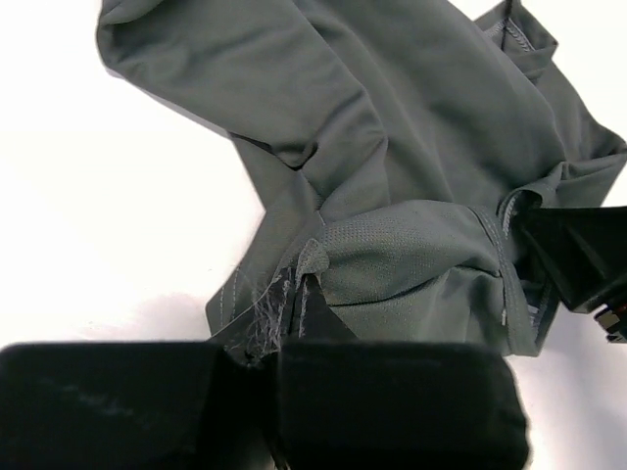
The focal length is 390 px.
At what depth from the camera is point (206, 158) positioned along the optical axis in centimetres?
19.4

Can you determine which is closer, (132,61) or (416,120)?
(132,61)

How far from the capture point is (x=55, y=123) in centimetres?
16.9

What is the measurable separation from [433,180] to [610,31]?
1.009ft

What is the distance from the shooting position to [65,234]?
164 mm

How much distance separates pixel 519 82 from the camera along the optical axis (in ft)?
0.82

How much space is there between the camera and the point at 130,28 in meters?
0.18

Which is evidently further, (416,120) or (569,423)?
(569,423)

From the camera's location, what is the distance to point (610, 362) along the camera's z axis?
0.974ft

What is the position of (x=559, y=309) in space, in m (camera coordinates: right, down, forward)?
(0.184, 0.053, 0.284)

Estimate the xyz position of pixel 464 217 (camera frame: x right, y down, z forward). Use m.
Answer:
(0.081, -0.011, 0.204)

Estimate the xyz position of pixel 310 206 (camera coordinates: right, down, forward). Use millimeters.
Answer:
(-2, -17, 198)

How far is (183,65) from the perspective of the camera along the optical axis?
0.631ft

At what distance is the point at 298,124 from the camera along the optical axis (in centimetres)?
20.6

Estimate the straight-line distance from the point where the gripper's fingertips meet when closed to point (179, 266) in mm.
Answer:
66

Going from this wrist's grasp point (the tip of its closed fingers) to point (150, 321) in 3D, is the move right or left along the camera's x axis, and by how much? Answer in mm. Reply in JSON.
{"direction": "left", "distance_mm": 68}

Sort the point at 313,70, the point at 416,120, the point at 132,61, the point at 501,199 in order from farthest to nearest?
1. the point at 501,199
2. the point at 416,120
3. the point at 313,70
4. the point at 132,61

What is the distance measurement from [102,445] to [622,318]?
0.800 ft

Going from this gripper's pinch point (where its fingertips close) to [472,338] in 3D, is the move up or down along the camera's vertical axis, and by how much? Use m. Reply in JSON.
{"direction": "down", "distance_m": 0.042}

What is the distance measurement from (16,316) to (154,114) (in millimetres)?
107

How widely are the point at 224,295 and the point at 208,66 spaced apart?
0.12m

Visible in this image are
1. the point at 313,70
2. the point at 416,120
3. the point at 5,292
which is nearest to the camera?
the point at 5,292

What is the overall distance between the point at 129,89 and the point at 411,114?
6.33 inches

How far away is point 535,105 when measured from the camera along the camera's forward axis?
25.3 cm

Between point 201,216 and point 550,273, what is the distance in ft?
0.67

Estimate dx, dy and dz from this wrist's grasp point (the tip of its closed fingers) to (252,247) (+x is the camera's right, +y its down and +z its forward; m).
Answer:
(-0.024, -0.012, 0.041)

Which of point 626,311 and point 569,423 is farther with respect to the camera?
point 569,423
